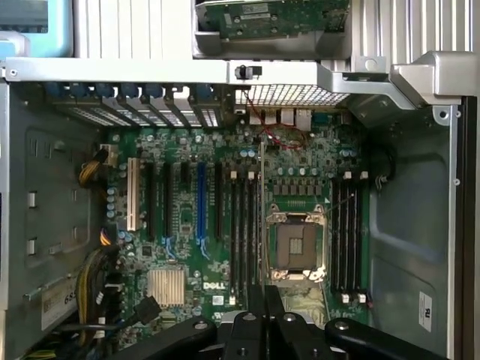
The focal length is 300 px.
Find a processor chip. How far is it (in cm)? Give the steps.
Position in the image: (295, 239)
Endpoints: (297, 224), (297, 269)
Apparent span = 269 - 224 = 45 px
Real span ≈ 5.6 cm
Distance = focal length × real span / apparent span = 300 × 5.6 / 45 = 37.3 cm
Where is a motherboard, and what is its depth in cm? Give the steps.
Position in the image: (217, 211)
Endpoints: (116, 237), (366, 212)
Apparent span = √((366 - 116)² + (237 - 212)²) = 251 px
Real span ≈ 30.7 cm
Distance = focal length × real span / apparent span = 300 × 30.7 / 251 = 36.7 cm
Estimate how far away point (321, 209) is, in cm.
36.4
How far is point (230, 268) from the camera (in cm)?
36.0
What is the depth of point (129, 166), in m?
0.345
